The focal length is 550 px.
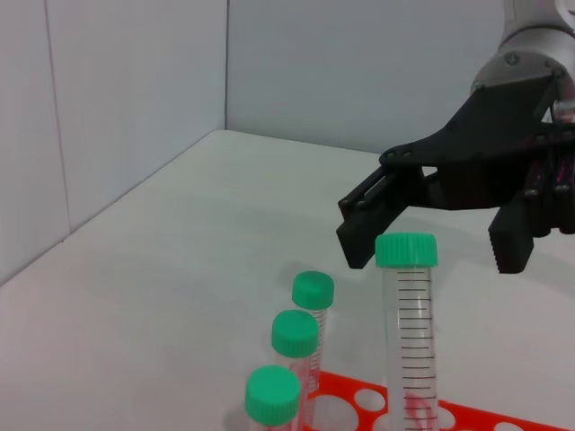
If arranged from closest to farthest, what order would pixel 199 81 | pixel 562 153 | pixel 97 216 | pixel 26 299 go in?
1. pixel 562 153
2. pixel 26 299
3. pixel 97 216
4. pixel 199 81

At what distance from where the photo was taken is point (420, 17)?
27.51 inches

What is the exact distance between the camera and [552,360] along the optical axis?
0.420 meters

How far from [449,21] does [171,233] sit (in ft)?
1.447

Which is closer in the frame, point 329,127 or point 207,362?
point 207,362

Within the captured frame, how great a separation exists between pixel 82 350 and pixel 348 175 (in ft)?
1.377

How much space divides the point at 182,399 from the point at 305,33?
1.782 feet

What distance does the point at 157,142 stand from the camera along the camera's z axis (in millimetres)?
642

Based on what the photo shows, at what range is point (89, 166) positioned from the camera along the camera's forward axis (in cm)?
52.3

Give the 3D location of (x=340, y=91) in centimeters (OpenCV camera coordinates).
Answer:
(8.2, -17.8, 76.6)

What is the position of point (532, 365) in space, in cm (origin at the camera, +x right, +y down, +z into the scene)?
(18.7, 11.1, 41.3)

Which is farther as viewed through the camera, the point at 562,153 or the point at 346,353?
the point at 346,353

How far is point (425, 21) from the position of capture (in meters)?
0.700

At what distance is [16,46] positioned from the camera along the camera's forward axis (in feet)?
1.310

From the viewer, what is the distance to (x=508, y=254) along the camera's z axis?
0.212m

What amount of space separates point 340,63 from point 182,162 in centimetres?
25.4

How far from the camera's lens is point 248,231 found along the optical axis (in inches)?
21.85

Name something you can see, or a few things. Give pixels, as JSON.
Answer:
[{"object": "held tube", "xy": [409, 341]}]
